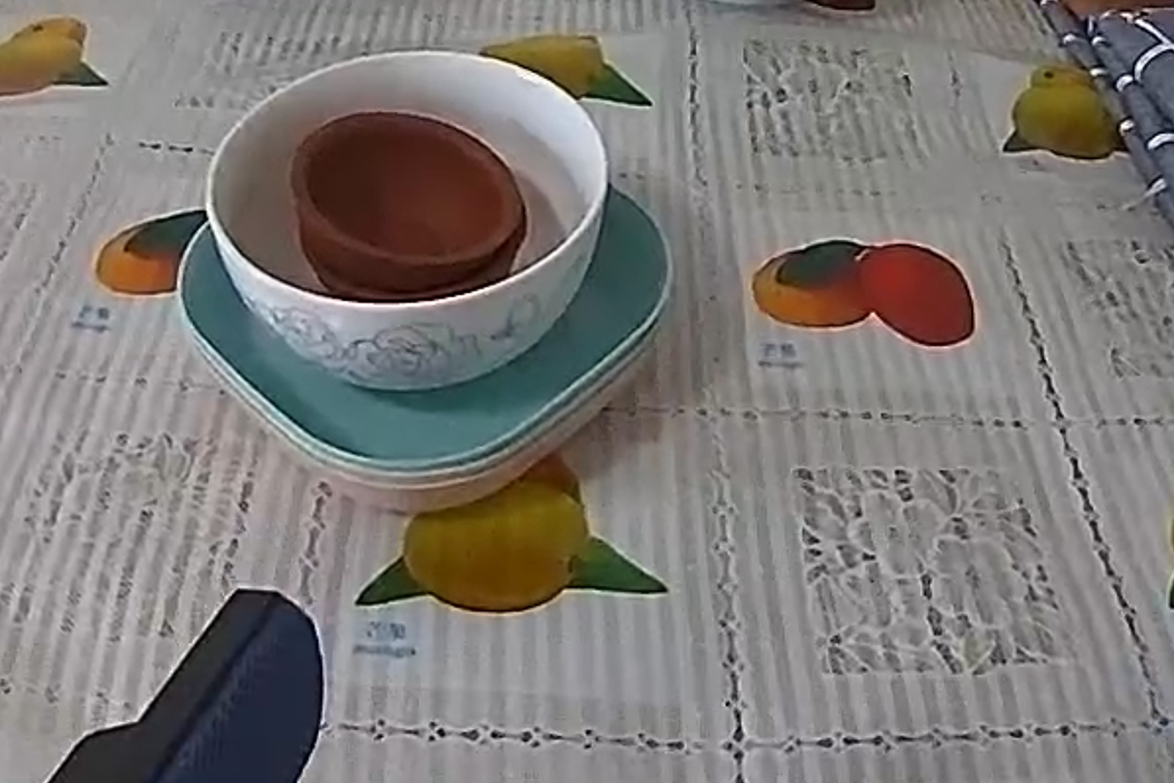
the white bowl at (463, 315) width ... 118 mm
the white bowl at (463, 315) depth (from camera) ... 316 mm
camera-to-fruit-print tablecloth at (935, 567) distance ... 358 mm
